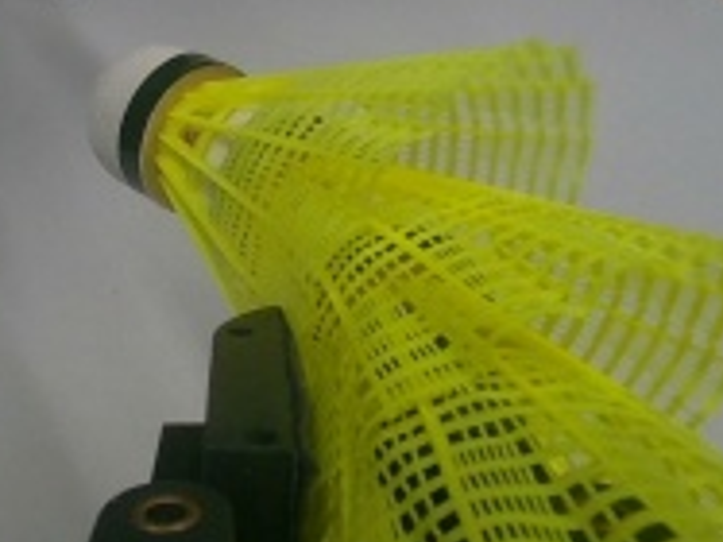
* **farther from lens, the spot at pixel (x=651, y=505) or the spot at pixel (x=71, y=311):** the spot at pixel (x=71, y=311)
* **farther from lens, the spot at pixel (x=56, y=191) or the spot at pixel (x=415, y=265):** the spot at pixel (x=56, y=191)
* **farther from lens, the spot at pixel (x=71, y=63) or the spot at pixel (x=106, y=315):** the spot at pixel (x=71, y=63)
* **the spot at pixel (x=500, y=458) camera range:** 72 mm
